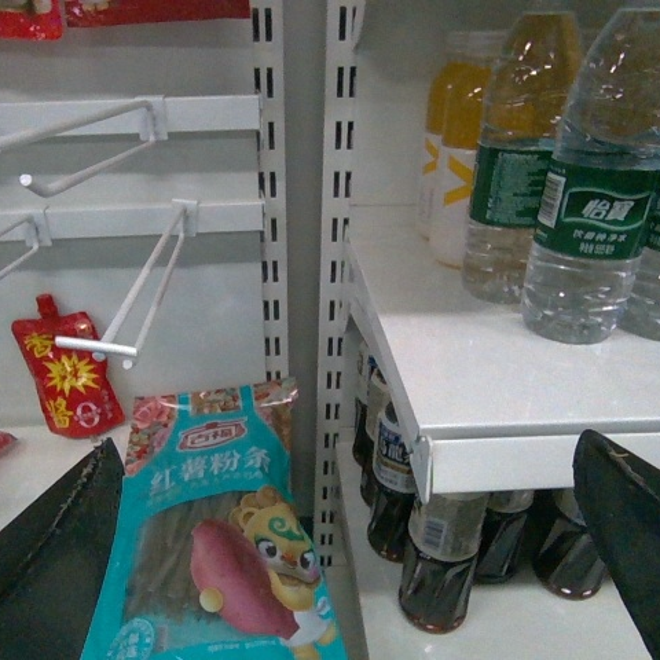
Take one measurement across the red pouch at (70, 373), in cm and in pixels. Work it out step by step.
Real span ≈ 17.8 cm
Edges: (41, 296), (93, 435)
Span in pixels = √((93 − 41)² + (435 − 296)²) = 148 px
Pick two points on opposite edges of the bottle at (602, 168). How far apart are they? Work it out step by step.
Real span ≈ 5.9 cm
Edges: (554, 154), (655, 184)
Span in pixels = √((655 − 554)² + (184 − 154)²) = 105 px
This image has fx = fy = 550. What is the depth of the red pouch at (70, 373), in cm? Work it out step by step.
Distance from the camera = focal length × real span / span in pixels = 550 × 17.8 / 148 = 66.1 cm
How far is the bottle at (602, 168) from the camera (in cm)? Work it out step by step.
Distance from the camera = focal length × real span / span in pixels = 550 × 5.9 / 105 = 30.9 cm
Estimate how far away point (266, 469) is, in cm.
54.6
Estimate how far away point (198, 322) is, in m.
0.646
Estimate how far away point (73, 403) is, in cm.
64.9
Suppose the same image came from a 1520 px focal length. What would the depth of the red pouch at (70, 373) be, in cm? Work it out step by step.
Distance from the camera = focal length × real span / span in pixels = 1520 × 17.8 / 148 = 182.8 cm
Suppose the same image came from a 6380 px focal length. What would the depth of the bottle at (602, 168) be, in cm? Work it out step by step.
Distance from the camera = focal length × real span / span in pixels = 6380 × 5.9 / 105 = 358.5 cm
